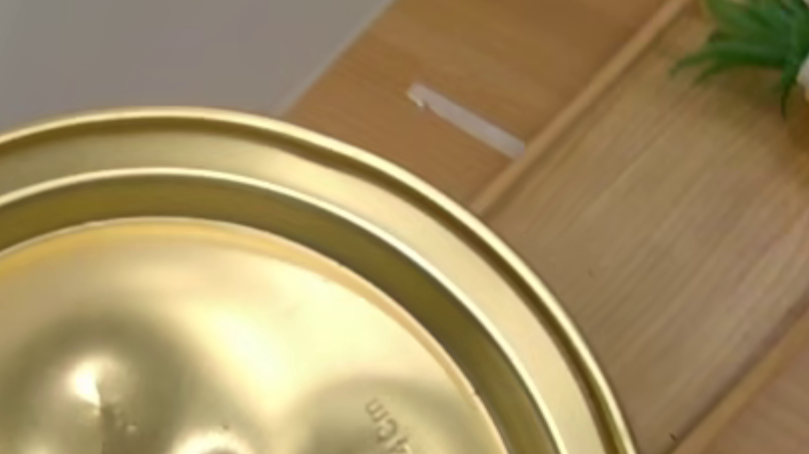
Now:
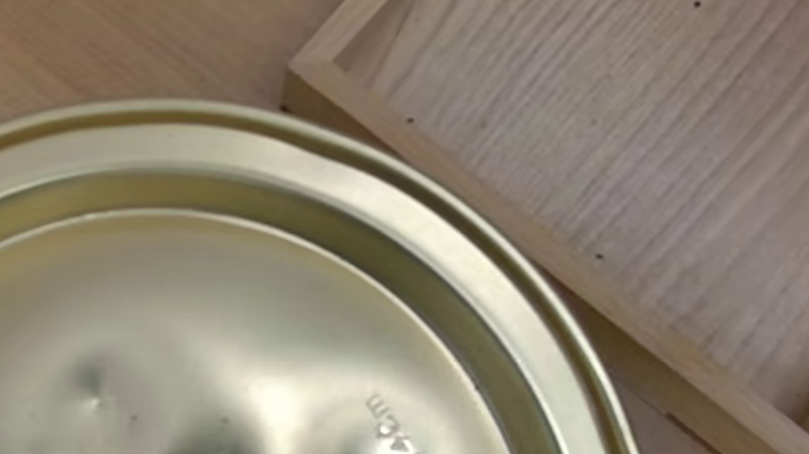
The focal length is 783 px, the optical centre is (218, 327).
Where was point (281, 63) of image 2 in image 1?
hidden
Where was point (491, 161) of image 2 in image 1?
hidden
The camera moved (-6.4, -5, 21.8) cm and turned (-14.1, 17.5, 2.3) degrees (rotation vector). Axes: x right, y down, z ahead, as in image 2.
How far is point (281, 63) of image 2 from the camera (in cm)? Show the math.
In image 1: hidden, so can't triangulate
Depth ≈ 21.8 cm
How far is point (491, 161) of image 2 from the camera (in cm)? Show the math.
In image 1: hidden, so can't triangulate
Depth ≈ 20.3 cm
